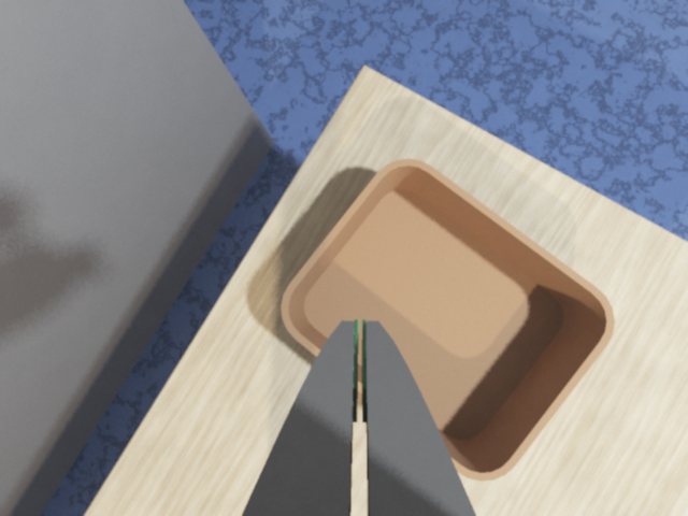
Input: What's farther from the viewpoint: the bin at column 456, row 311 or the surface at column 615, row 192? Answer in JSON.
Output: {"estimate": "surface at column 615, row 192"}
Input: How much is the distance from the surface at column 615, row 192 to the surface at column 683, row 28 (cm)? Answer in JSON.
Output: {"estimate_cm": 47.8}
Input: whats closer to the camera the surface at column 357, row 25 or the surface at column 45, row 99
Answer in JSON.
Output: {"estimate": "surface at column 45, row 99"}
Input: Can you tell how far the surface at column 524, row 337 is from the camera (cm)? Answer in JSON.
Output: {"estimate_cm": 44.4}
